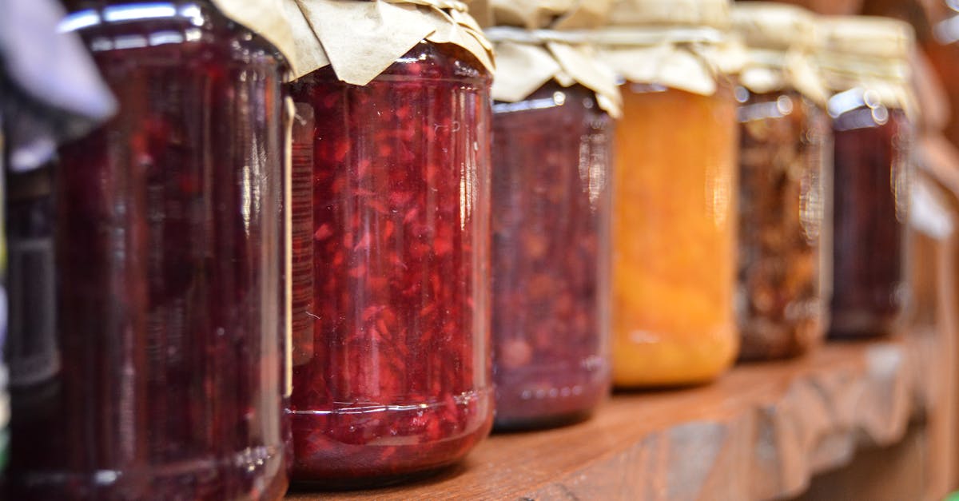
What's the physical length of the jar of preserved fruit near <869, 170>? 14.2 cm
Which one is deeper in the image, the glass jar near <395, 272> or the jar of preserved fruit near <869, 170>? the jar of preserved fruit
